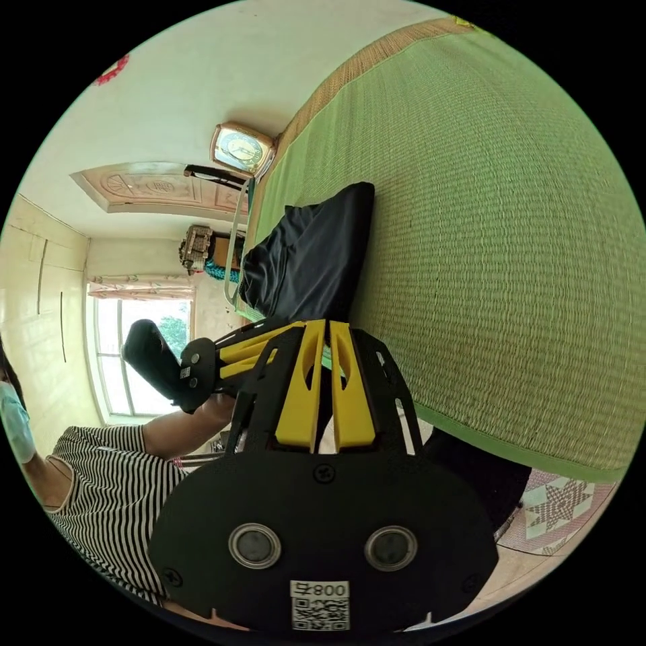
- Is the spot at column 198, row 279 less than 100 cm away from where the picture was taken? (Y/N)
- N
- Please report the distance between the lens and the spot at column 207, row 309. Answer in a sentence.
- The spot at column 207, row 309 lies at roughly 230.3 cm from the camera.
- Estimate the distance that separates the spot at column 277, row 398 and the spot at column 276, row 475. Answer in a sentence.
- Taking depth into account, the spot at column 277, row 398 and the spot at column 276, row 475 are 3.1 cm apart.
